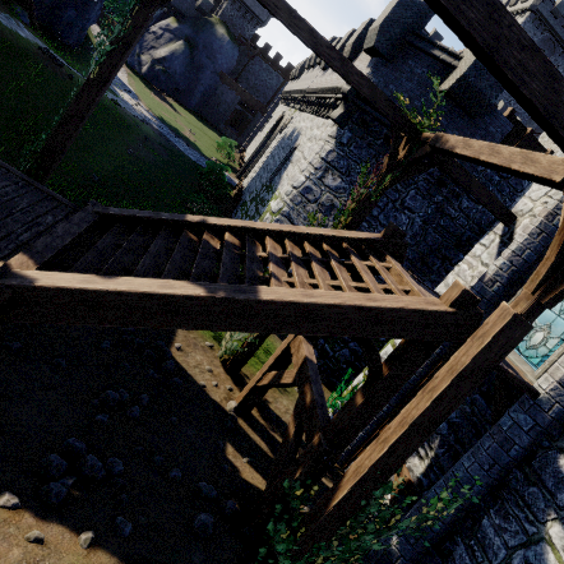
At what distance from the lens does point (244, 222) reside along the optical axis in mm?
8187

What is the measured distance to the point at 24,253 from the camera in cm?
567

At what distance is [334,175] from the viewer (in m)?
14.0

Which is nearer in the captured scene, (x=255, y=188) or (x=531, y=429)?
(x=531, y=429)

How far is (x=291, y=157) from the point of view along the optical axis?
18.4 metres

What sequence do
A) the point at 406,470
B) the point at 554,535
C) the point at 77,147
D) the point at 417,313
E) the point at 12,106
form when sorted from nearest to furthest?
the point at 417,313 < the point at 554,535 < the point at 406,470 < the point at 12,106 < the point at 77,147

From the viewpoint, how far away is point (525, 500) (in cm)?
677

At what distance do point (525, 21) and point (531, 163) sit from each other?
57558mm

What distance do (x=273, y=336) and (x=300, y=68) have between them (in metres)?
28.0

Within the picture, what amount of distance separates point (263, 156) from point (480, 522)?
24250mm

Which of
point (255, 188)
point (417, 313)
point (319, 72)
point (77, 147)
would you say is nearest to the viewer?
point (417, 313)

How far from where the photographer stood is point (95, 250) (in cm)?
655

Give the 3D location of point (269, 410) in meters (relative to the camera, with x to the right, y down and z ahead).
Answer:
(-0.25, 3.18, 10.85)

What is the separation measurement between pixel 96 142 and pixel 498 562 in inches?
726

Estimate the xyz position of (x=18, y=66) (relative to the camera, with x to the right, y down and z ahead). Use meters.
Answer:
(-8.79, -7.29, 14.00)

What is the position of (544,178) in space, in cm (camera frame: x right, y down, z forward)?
(340, -135, 485)

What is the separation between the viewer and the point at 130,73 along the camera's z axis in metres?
39.4

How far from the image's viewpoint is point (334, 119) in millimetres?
13660

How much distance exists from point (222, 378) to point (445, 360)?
555cm

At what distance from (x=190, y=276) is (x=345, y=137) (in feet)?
32.7

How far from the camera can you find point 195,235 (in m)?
7.95

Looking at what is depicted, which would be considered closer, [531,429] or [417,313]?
[417,313]

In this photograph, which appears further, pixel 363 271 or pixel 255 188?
pixel 255 188
